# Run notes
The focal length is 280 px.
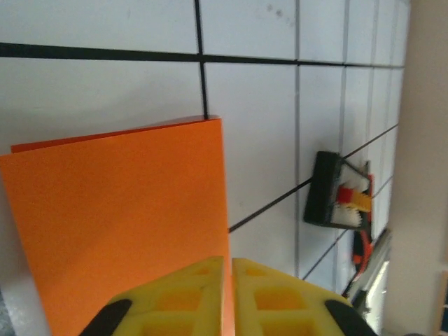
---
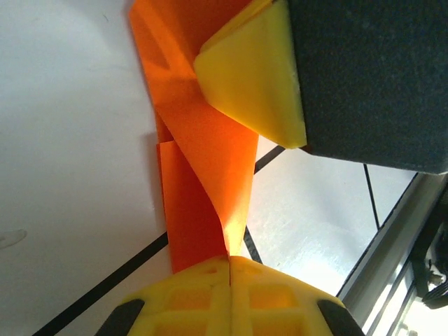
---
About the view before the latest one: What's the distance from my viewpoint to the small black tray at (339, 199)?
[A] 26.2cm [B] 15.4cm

A

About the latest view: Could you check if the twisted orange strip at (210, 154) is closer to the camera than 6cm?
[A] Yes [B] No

B

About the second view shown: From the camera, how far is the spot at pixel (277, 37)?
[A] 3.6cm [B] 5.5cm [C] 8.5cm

B

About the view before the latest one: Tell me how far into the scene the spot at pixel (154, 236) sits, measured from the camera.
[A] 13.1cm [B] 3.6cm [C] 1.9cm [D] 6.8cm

A

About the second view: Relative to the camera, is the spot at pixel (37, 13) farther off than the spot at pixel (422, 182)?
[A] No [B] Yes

A

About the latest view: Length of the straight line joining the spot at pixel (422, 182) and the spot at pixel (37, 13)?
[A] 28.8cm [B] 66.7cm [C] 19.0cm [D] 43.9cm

A

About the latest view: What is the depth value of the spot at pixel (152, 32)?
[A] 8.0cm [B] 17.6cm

A

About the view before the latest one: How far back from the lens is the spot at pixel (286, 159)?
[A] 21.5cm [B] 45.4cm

A

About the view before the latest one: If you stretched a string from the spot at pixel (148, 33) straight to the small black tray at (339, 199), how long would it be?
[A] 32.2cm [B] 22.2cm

B

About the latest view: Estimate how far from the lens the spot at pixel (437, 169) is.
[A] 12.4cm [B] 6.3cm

B

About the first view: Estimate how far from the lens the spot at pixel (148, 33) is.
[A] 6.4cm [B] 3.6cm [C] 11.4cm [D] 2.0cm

C

